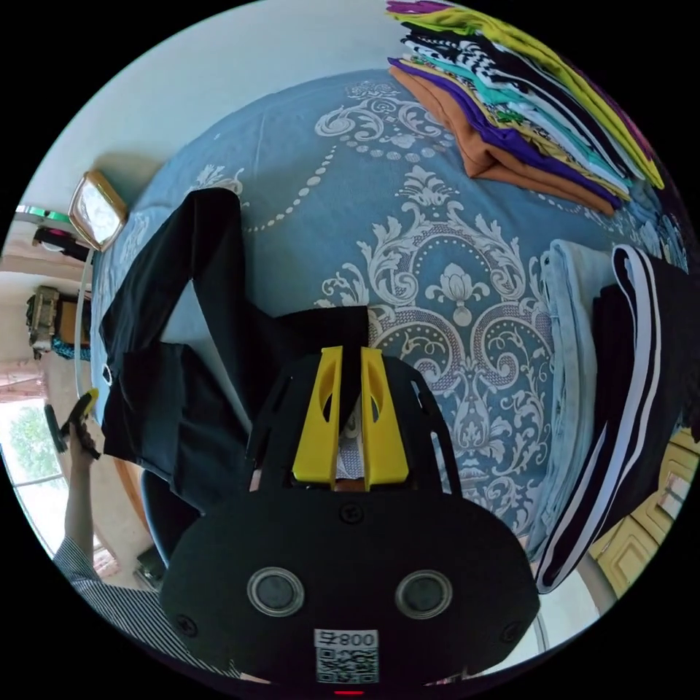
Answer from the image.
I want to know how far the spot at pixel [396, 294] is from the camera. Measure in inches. 8.4in
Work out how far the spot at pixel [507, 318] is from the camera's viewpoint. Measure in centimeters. 18.8cm
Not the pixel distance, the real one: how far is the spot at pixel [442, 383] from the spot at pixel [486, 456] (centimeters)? 10.8cm
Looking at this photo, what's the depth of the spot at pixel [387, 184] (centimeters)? 20.9cm
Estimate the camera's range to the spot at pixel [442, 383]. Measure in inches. 8.1in
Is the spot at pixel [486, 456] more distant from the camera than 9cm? yes
